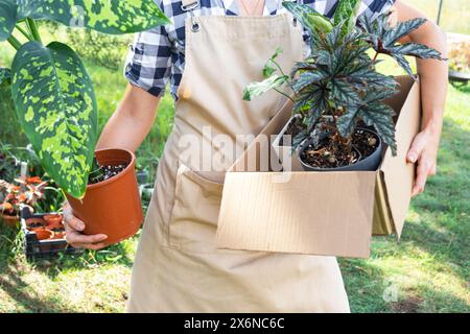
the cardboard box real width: 0.4 m
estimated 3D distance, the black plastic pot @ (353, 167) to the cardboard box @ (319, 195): 0.1 m
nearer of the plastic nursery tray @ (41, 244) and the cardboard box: the cardboard box
